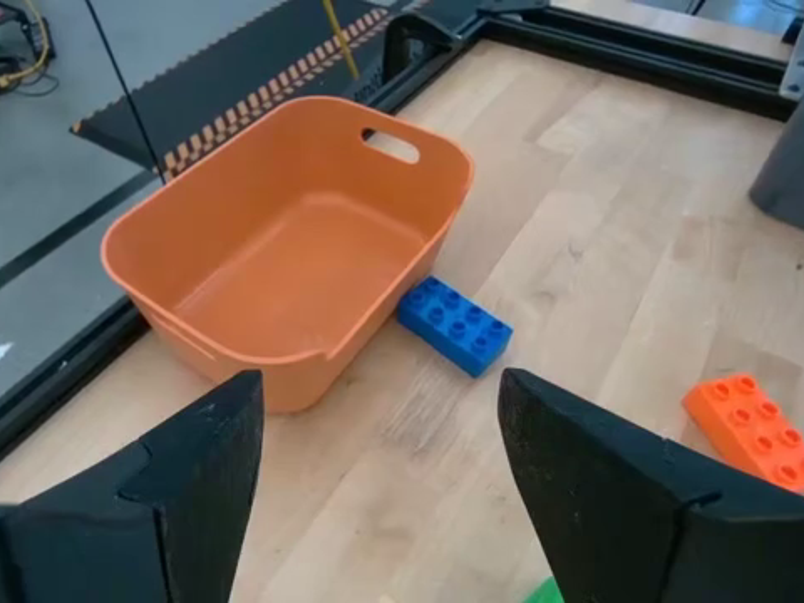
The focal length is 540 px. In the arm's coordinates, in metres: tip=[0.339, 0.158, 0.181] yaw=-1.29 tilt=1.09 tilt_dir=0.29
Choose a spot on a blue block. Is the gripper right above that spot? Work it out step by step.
Blue block: at (454, 325)
Where the gripper would land: below the picture
Gap right in the picture ~ 0.062 m
Gap up in the picture ~ 0.153 m
Picture right, in the arm's axes = (cos(yaw), sin(yaw)) = (cos(-1.29), sin(-1.29)) = (0.277, -0.961)
Picture up, in the arm's axes = (-sin(yaw), cos(yaw)) = (0.961, 0.277)
Move = gap right * picture right + gap up * picture up = 0.062 * (0.277, -0.961) + 0.153 * (0.961, 0.277) = (0.164, -0.017) m
New position = tip + move = (0.339, 0.158) + (0.164, -0.017) = (0.503, 0.141) m
Distance to move = sqrt(0.164**2 + (-0.017)**2) = 0.165 m
Lined up (within 0.02 m)? 0.165 >= 0.02, so no
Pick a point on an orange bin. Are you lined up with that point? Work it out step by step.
Orange bin: at (265, 258)
Where the gripper would land: below the picture
Gap right in the picture ~ -0.060 m
Gap up in the picture ~ 0.229 m
Picture right, in the arm's axes = (cos(yaw), sin(yaw)) = (cos(-1.29), sin(-1.29)) = (0.277, -0.961)
Picture up, in the arm's axes = (-sin(yaw), cos(yaw)) = (0.961, 0.277)
Move = gap right * picture right + gap up * picture up = -0.060 * (0.277, -0.961) + 0.229 * (0.961, 0.277) = (0.203, 0.121) m
New position = tip + move = (0.339, 0.158) + (0.203, 0.121) = (0.542, 0.279) m
Distance to move = sqrt(0.203**2 + 0.121**2) = 0.236 m
Lined up (within 0.02 m)? 0.236 >= 0.02, so no
